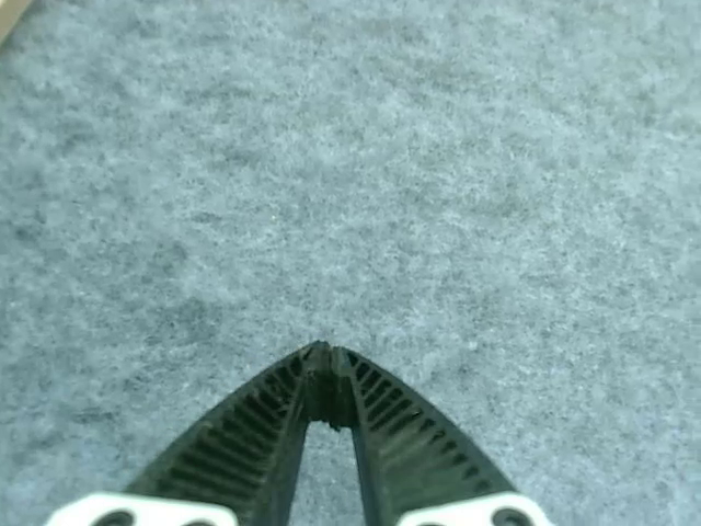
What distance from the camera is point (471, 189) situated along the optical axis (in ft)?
0.529

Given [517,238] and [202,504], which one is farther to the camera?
[517,238]

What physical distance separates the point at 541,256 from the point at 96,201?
0.442 ft

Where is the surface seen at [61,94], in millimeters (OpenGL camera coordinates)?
(-86, 48, -141)

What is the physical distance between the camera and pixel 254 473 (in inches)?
3.26

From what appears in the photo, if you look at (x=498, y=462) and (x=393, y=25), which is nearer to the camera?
(x=498, y=462)

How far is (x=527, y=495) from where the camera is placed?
145 millimetres

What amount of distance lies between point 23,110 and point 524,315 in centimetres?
15.8

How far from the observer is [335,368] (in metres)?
0.115

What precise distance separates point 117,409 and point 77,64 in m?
0.099

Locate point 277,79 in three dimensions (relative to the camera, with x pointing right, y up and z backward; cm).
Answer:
(-2.7, 5.8, -15.5)

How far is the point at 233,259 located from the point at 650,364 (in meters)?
0.136

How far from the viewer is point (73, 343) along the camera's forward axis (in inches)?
5.06

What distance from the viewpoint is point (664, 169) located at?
0.179 meters

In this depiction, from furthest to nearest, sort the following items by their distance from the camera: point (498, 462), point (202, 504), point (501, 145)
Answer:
point (501, 145)
point (498, 462)
point (202, 504)

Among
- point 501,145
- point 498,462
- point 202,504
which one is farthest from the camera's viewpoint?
point 501,145

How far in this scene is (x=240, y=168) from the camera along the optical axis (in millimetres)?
147

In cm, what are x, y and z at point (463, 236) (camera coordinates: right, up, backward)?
(3.2, 0.9, -15.7)

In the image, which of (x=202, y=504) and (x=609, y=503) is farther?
(x=609, y=503)

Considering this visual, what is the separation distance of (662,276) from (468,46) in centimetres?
10.4

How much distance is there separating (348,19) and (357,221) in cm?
7.0

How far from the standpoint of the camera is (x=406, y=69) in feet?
0.544

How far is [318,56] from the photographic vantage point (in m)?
0.160
